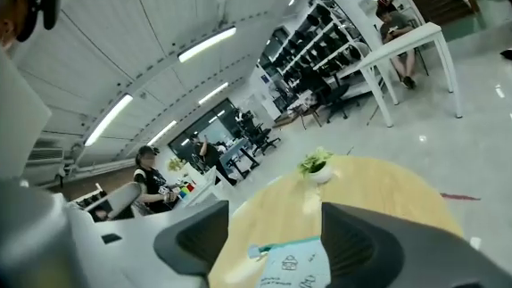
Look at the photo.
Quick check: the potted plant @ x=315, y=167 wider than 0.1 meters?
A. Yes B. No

B. No

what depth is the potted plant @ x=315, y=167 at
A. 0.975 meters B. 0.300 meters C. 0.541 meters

B. 0.300 meters

